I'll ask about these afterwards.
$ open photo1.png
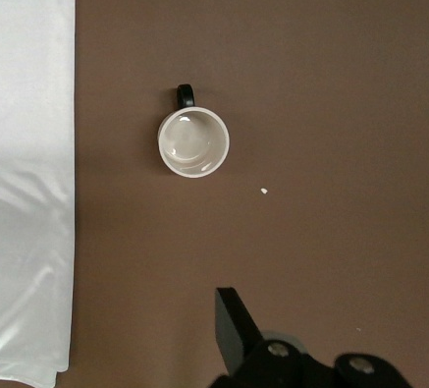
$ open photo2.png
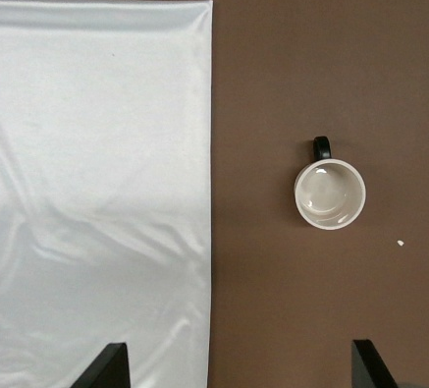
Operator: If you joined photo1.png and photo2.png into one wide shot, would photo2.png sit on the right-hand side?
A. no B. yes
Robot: A. no
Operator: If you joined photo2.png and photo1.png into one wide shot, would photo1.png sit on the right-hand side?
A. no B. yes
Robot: B. yes
